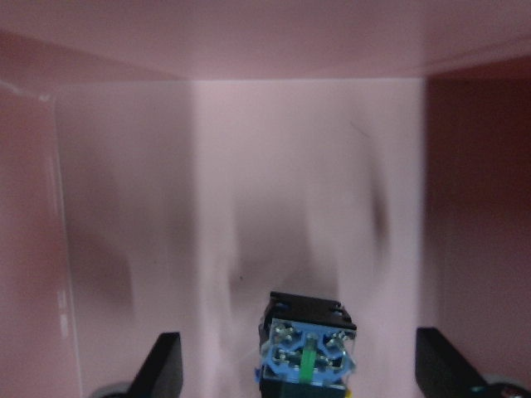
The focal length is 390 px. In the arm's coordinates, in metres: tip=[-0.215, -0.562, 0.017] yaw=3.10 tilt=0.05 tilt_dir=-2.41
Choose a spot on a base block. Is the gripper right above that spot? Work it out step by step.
Base block: pixel (307, 349)
Going straight down, the gripper lands at: (295, 337)
Gap right in the image ~ 0.003 m
Gap up in the image ~ 0.001 m
Image right, in the arm's axes = (cos(yaw), sin(yaw)) = (cos(3.10), sin(3.10)) = (-0.999, 0.042)
Image up, in the arm's axes = (-sin(yaw), cos(yaw)) = (-0.042, -0.999)
Move = gap right * image right + gap up * image up = 0.003 * (-0.999, 0.042) + 0.001 * (-0.042, -0.999) = (-0.003, -0.001) m
New position = tip + move = (-0.215, -0.562) + (-0.003, -0.001) = (-0.218, -0.563) m
Distance to move = sqrt((-0.003)**2 + (-0.001)**2) = 0.003 m
Lined up (within 0.02 m)? 0.003 < 0.02, so yes
